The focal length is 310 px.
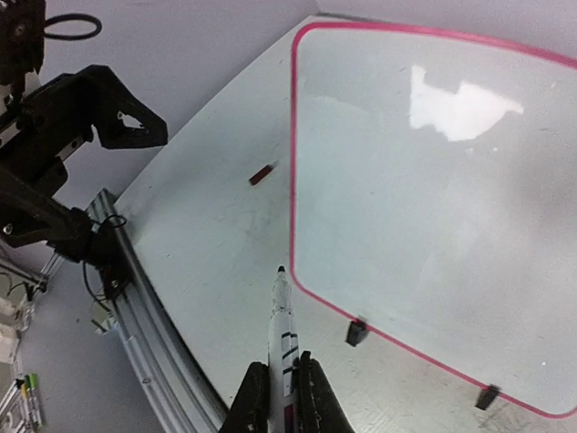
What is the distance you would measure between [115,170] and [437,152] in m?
0.70

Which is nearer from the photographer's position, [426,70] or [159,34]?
[426,70]

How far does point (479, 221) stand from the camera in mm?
194

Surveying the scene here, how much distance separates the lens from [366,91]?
21.3 cm

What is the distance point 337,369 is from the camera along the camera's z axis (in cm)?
32.5

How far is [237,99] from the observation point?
0.65 metres

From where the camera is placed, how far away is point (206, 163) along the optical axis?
58.9cm

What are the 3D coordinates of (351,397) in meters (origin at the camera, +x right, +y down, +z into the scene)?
(0.070, 0.200, 0.303)

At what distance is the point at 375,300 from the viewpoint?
28.9 cm

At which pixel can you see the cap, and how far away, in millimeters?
(263, 175), 507 millimeters

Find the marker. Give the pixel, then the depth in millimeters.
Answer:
(282, 322), 103 millimeters

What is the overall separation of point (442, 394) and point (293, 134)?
30.3 cm

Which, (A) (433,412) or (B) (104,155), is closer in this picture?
(A) (433,412)

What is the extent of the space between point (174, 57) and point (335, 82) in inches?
21.71

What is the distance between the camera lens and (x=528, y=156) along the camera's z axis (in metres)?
0.15

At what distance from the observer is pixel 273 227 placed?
0.45 meters

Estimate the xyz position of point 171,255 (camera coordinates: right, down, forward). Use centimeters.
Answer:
(-20.0, 6.7, 51.1)

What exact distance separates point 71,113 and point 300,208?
221mm

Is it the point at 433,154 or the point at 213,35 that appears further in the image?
the point at 213,35
